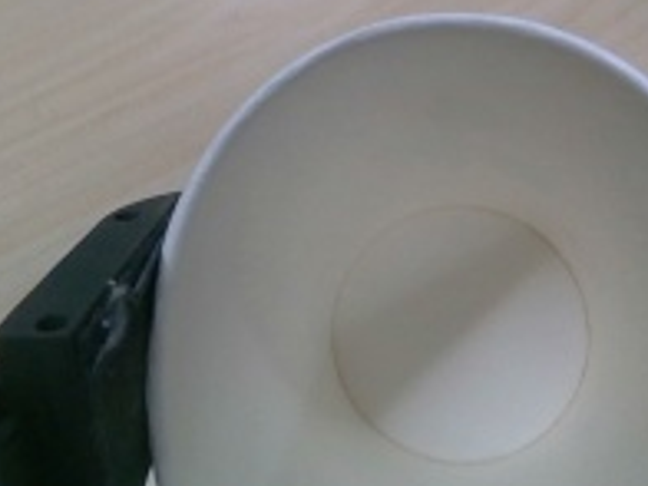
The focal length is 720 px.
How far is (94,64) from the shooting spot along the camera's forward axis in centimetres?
22.3

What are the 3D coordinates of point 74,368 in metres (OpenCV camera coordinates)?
(-0.022, 0.011, 0.067)

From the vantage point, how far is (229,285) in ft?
0.290

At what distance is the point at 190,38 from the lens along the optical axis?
22.4cm

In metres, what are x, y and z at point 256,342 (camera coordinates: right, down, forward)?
(-0.008, 0.012, 0.093)

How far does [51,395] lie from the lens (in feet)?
0.223

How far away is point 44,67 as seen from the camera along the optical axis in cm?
22.4

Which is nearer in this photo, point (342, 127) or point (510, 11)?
point (342, 127)

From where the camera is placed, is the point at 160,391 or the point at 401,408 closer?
the point at 160,391

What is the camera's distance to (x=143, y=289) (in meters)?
0.079

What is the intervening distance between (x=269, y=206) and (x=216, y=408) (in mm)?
25

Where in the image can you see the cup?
(474, 325)

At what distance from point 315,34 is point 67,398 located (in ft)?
0.566

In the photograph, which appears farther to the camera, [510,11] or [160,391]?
[510,11]

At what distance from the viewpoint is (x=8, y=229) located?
0.201 metres

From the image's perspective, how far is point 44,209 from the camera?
202mm

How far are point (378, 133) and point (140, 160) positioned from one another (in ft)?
0.426
